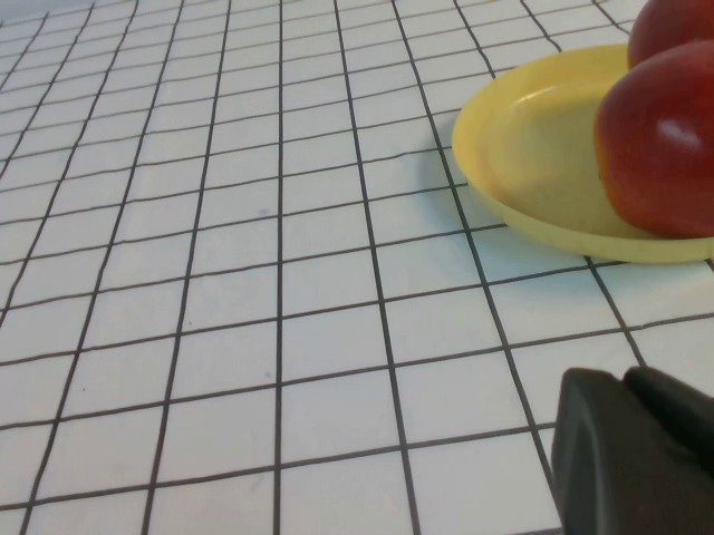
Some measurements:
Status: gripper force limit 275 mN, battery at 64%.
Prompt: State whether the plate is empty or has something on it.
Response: The plate has red, apple-like fruit on it.

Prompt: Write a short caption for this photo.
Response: Red apples on a yellow plate over a white grid surface

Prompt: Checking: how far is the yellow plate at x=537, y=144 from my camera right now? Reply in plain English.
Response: About 38.3 cm.

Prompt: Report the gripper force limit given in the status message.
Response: The gripper force limit is 275 mN.

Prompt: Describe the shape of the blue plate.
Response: The plate is yellow, not blue; it's round.

